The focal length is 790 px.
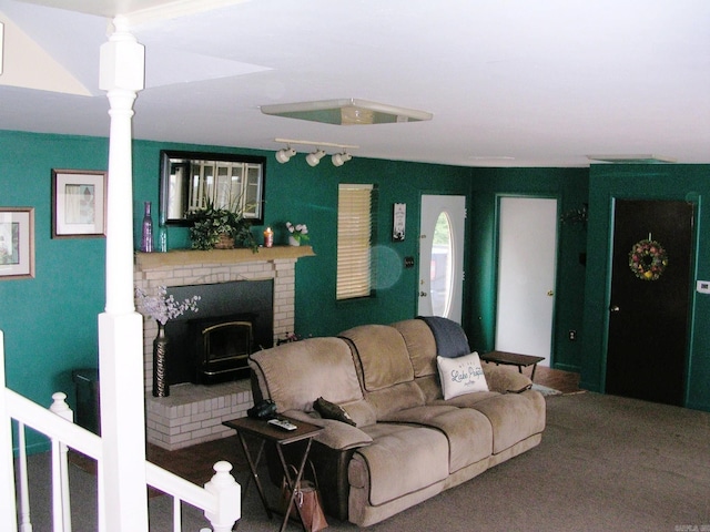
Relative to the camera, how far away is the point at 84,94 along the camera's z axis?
10.0 ft

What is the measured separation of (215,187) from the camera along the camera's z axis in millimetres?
6461

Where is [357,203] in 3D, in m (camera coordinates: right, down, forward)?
(0.03, -0.63, 7.96)

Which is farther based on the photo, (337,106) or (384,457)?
(384,457)

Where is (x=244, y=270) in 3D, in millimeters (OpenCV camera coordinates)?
(-929, 42, 6648)

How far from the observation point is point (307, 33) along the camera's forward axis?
189cm

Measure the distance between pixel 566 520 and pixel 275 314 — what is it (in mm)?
3188

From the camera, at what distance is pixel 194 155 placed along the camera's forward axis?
20.6ft

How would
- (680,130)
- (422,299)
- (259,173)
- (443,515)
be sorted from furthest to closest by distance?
(422,299) → (259,173) → (443,515) → (680,130)

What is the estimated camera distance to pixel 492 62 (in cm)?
219

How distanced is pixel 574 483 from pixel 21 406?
384 cm

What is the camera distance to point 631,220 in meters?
7.45

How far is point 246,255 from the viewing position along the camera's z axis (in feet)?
21.4

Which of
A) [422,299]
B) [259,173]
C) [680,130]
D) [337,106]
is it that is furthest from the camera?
[422,299]

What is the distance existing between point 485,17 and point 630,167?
6.17m

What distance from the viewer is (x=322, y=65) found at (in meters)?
2.32

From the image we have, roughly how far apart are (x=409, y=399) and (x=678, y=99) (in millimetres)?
3463

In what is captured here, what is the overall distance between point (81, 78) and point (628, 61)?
6.38 ft

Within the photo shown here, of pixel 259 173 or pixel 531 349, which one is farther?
pixel 531 349

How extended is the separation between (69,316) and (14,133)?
1322 millimetres

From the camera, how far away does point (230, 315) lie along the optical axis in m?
6.53

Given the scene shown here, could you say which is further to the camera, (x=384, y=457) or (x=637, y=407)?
(x=637, y=407)

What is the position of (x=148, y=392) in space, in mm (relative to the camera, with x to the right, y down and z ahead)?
(-1581, 971, 6039)
